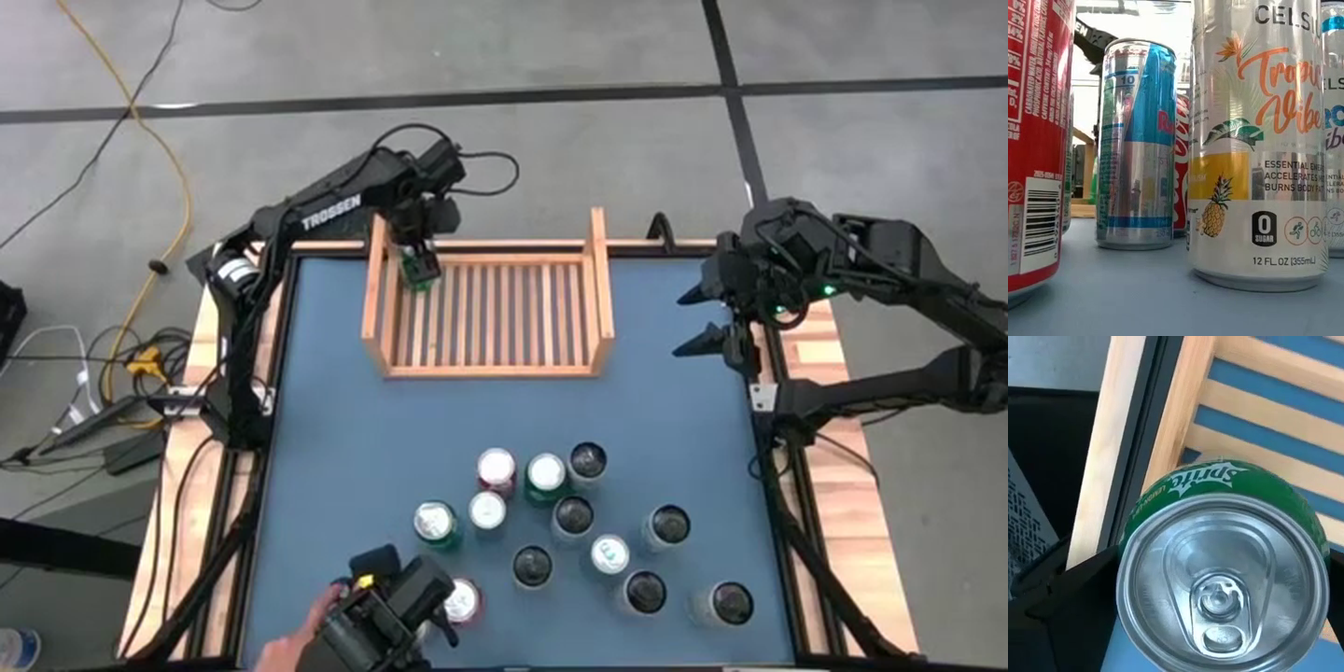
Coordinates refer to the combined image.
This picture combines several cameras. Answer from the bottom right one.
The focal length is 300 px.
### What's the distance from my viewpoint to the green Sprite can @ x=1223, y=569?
8 cm

